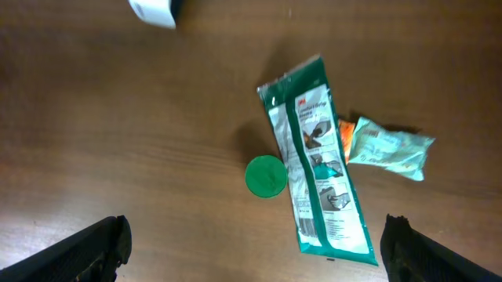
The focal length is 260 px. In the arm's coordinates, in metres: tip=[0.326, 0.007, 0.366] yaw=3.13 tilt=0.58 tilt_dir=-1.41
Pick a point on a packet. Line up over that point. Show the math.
Packet: at (296, 99)
Where the gripper would land: (271, 191)
Offset right in the image ~ 0.040 m
Offset up in the image ~ 0.144 m
Image right, in the arm's axes = (cos(yaw), sin(yaw)) = (cos(3.13), sin(3.13)) = (-1.000, 0.012)
Image up, in the arm's axes = (-sin(yaw), cos(yaw)) = (-0.012, -1.000)
Move = offset right * image right + offset up * image up = 0.040 * (-1.000, 0.012) + 0.144 * (-0.012, -1.000) = (-0.042, -0.144) m
New position = tip + move = (0.326, 0.007) + (-0.042, -0.144) = (0.284, -0.137) m
Distance to move = sqrt((-0.042)**2 + (-0.144)**2) = 0.150 m
Lined up to begin with (within 0.02 m)? 0.150 >= 0.02, so no
